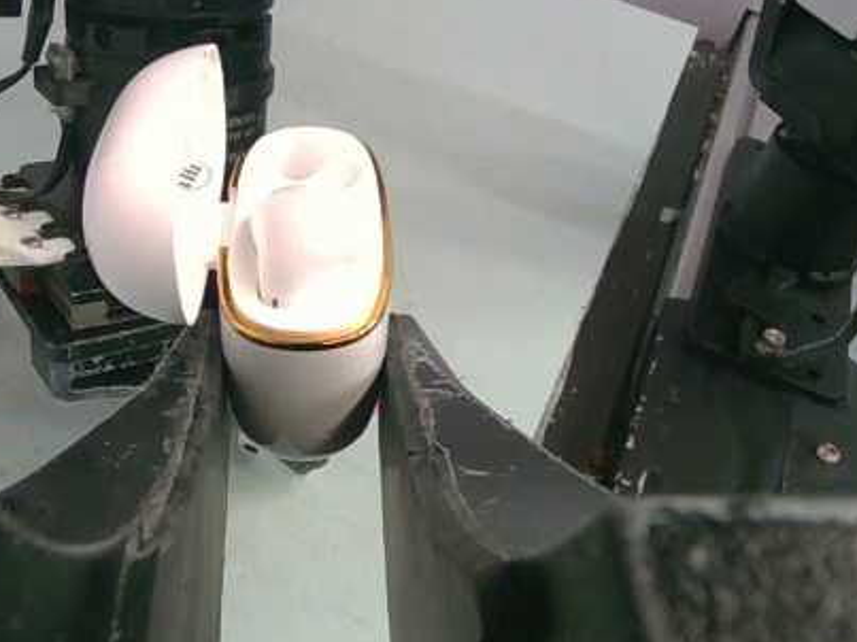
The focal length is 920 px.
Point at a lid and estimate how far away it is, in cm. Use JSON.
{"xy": [156, 177], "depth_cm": 11.1}
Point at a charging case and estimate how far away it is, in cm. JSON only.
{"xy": [281, 226], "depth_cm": 11.4}
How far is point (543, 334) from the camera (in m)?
0.41
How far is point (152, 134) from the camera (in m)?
0.12
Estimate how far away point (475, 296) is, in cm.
42.1
